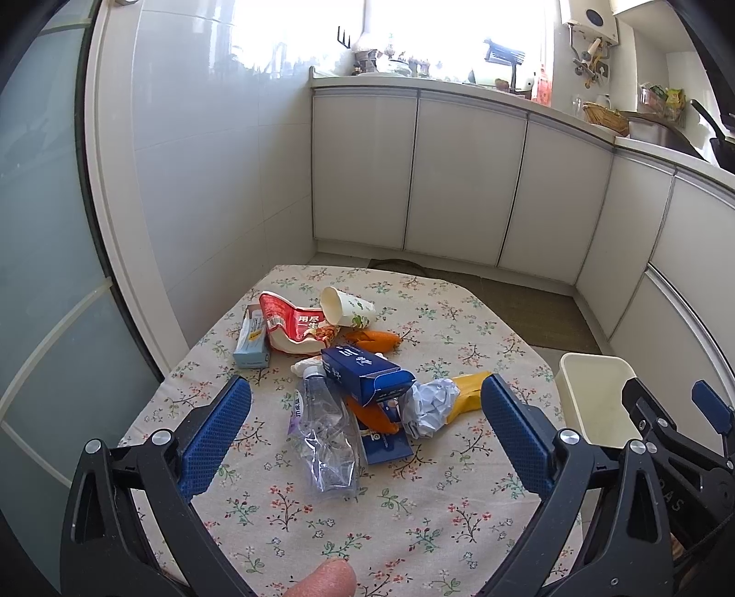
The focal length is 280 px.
- Give me the depth of the spot at pixel (357,280).
- 592 millimeters
- depth check: the spot at pixel (535,262) vs the spot at pixel (380,466), which is farther
- the spot at pixel (535,262)
- How far into the scene is the spot at pixel (466,191), counting from the camera?
- 958 millimeters
- Distance between the spot at pixel (330,144) and the spot at pixel (466,191) please
- 546 millimeters
